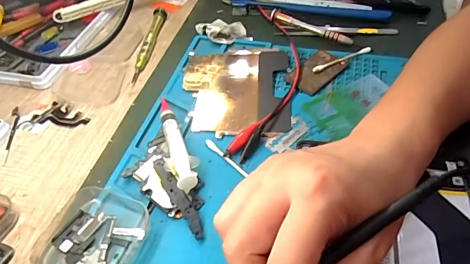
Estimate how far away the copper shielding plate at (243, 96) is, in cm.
36.3
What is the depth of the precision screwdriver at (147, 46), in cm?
43.3
